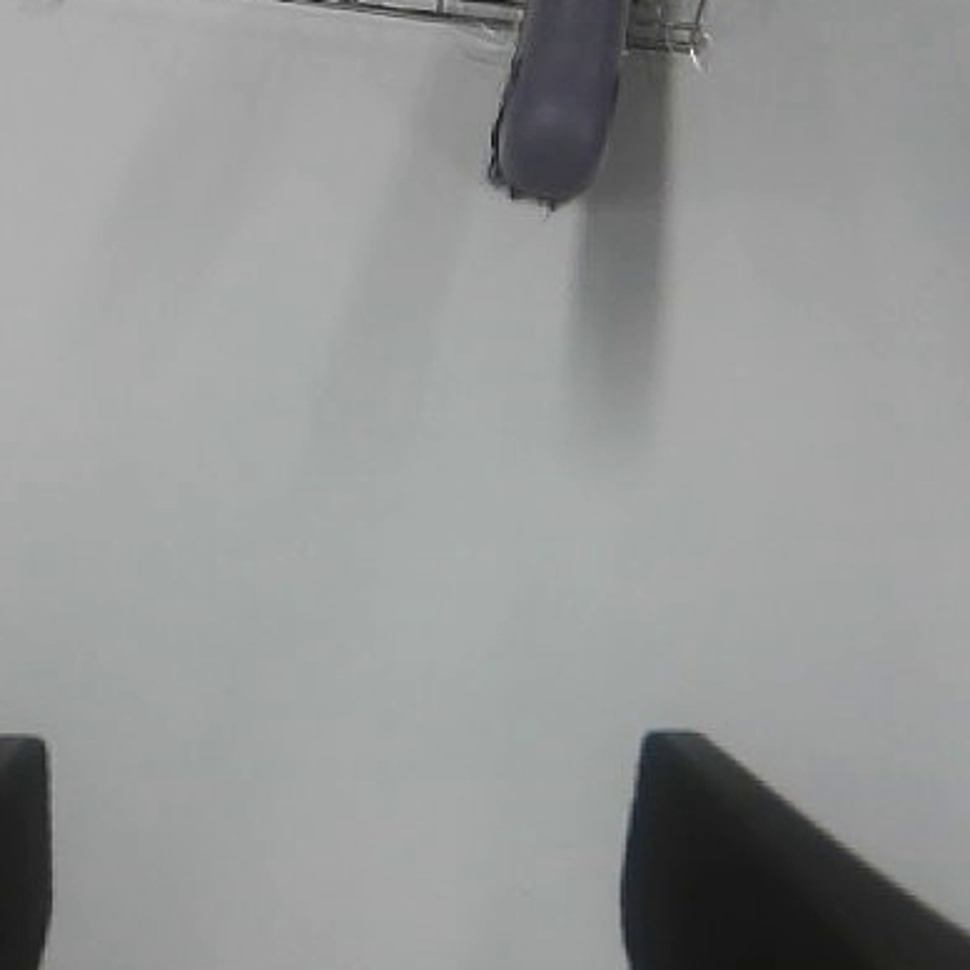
<question>Compute the distance from the fingertips to the brush handle at (567, 68).</question>
<answer>The straight-line distance between the gripper tips and the brush handle at (567, 68) is 9.9 inches.</answer>
